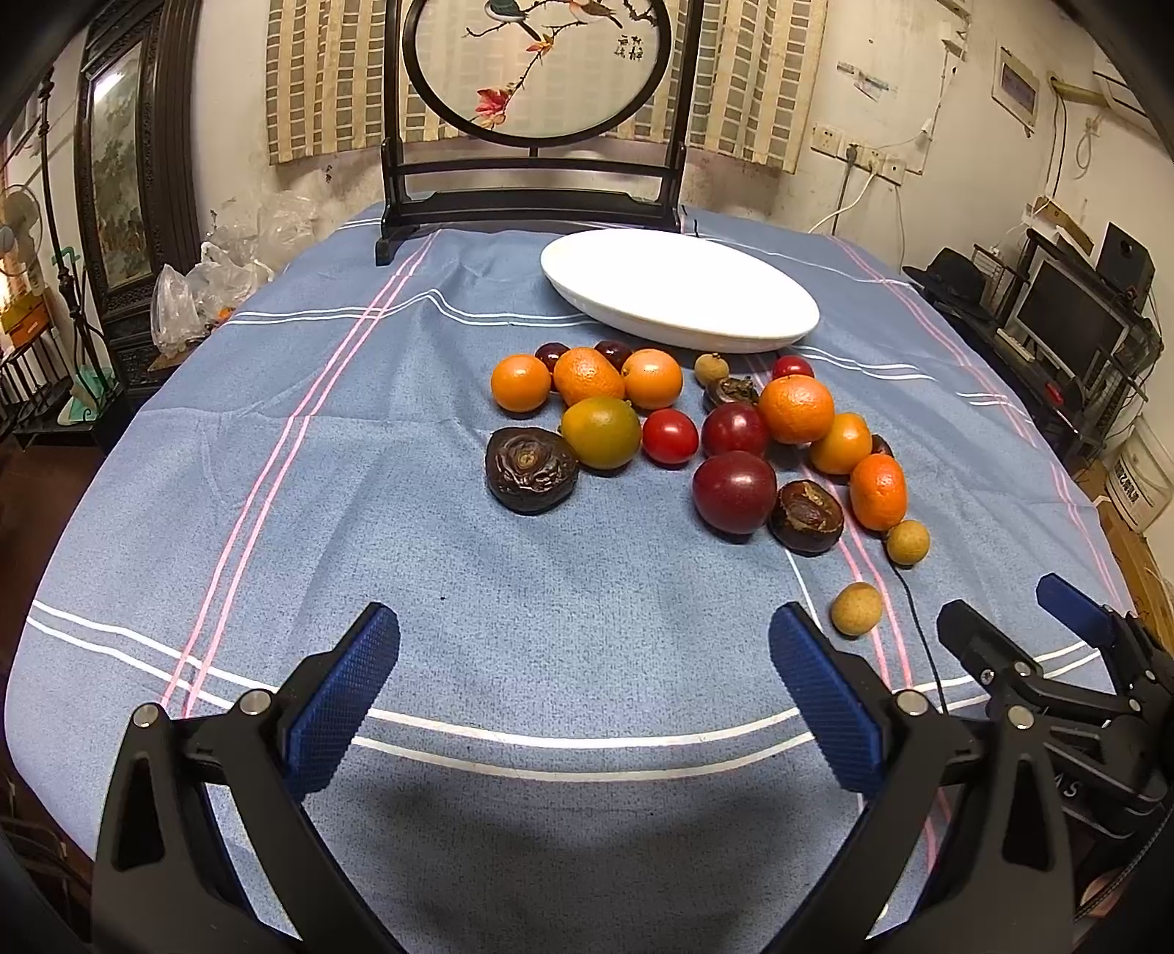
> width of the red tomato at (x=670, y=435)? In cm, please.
Looks like 3 cm.
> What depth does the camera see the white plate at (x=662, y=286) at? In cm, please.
40 cm from the camera.
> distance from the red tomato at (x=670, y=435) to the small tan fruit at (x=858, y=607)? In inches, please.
Close to 5 in.
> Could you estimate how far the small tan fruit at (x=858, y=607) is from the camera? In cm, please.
It's 17 cm away.
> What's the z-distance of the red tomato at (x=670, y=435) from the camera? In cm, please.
About 23 cm from the camera.
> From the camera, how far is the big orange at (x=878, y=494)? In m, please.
Looks like 0.20 m.
